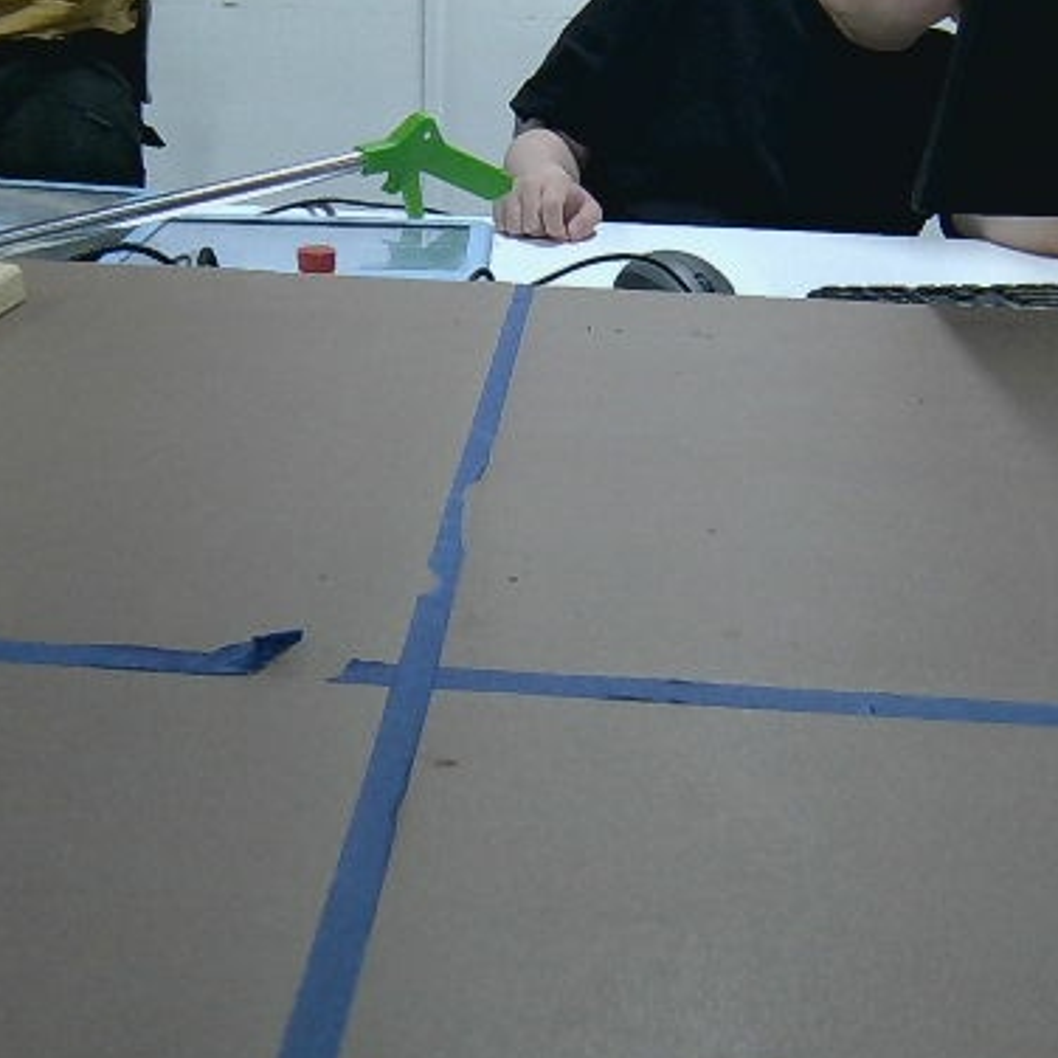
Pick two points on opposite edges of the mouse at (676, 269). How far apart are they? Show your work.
True size ≈ 7.6 cm
Edge pixels: (624, 267), (719, 272)
Size in the image = √((719 − 624)² + (272 − 267)²) = 95 px
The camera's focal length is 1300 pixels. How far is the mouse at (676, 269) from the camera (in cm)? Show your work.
Distance from the camera = focal length × true size / size in the image = 1300 × 7.6 / 95 = 104.0 cm
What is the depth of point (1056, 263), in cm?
122.6
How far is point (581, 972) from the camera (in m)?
0.24
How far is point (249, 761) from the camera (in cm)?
29.4
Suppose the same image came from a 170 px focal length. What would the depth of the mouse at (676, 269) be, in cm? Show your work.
Distance from the camera = focal length × true size / size in the image = 170 × 7.6 / 95 = 13.6 cm
